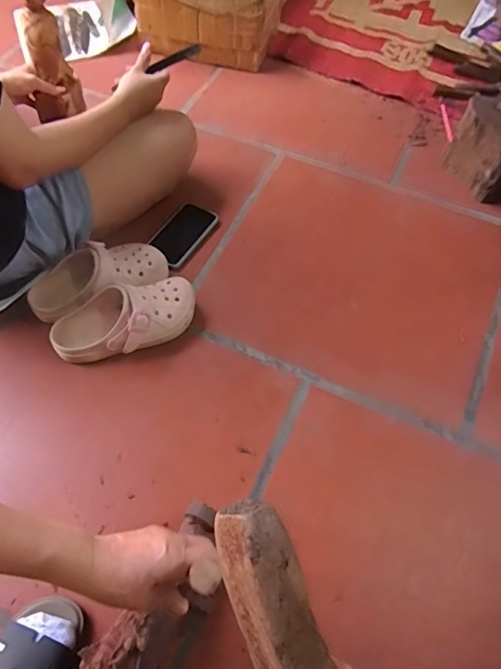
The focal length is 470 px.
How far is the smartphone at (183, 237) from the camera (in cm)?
92.3
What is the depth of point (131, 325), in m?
0.74
